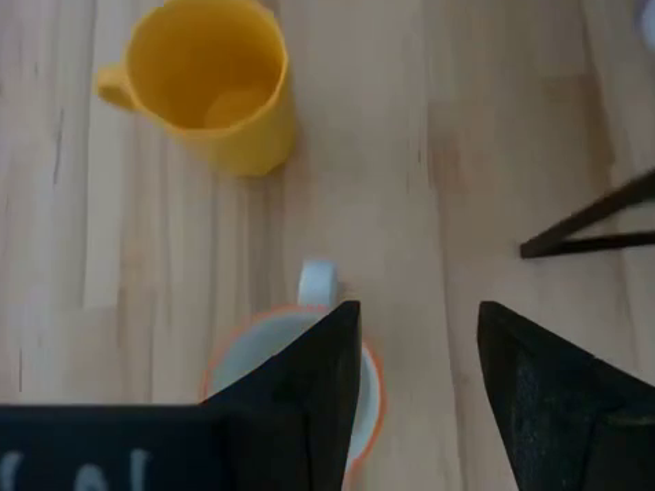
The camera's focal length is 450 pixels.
Q: From the camera's perspective, if the gripper moves sideways to knock the orange-rimmed mug at (x=281, y=325) aside, is the gripper side closest to the orange-rimmed mug at (x=281, y=325) its right or left?
A: left
Q: Would a sideways shift to the camera's right take the gripper away from or toward the orange-rimmed mug at (x=281, y=325)?
A: away from
Q: To move the yellow-patterned mug at (x=201, y=73) off the picture by the shortest route, should it be slid right or left?
A: left
